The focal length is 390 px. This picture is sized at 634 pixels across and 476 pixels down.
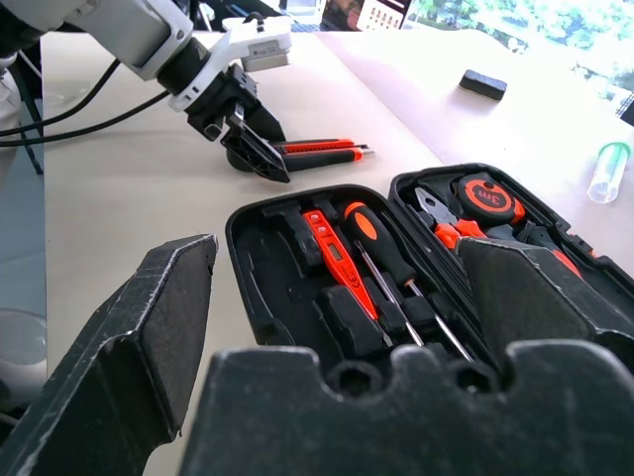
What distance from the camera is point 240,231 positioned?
0.292 m

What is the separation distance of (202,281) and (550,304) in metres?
0.069

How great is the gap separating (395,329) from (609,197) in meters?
0.335

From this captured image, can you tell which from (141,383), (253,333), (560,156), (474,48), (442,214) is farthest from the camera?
(474,48)

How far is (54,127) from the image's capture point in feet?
1.200

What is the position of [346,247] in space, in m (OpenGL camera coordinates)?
(0.025, -0.009, -0.297)

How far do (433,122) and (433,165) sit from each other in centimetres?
9.4

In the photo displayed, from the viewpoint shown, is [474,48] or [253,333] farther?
[474,48]

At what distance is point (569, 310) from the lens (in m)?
0.061

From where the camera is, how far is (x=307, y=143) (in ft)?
1.252

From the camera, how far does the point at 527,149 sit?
1.537ft

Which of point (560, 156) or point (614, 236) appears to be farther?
point (560, 156)

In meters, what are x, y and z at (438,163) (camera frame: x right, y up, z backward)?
(0.133, 0.077, -0.416)

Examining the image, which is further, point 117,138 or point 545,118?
point 545,118

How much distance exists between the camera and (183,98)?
11.98 inches

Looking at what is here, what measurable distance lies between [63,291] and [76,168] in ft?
0.432

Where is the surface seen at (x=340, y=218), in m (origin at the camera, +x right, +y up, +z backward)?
(0.022, 0.014, -0.317)

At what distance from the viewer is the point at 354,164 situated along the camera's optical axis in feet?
1.273

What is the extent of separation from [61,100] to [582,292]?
0.473 m

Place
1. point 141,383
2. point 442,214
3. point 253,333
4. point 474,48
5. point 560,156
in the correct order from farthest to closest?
point 474,48 → point 560,156 → point 442,214 → point 253,333 → point 141,383

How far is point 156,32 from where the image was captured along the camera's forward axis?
0.894 ft

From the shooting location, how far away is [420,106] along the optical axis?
50.0 cm

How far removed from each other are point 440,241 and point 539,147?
28.1 cm
